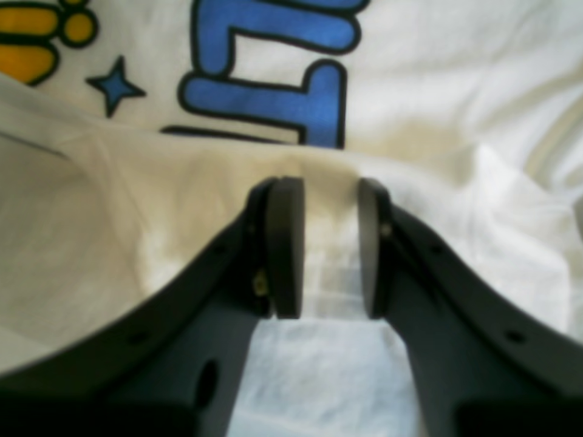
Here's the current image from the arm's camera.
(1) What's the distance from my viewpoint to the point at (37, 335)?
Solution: About 0.151 m.
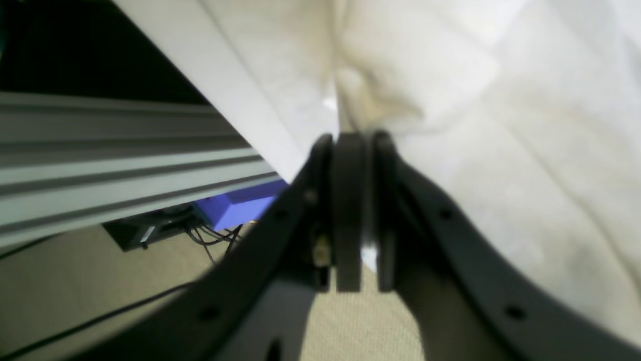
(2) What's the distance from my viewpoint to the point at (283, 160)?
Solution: About 0.204 m.
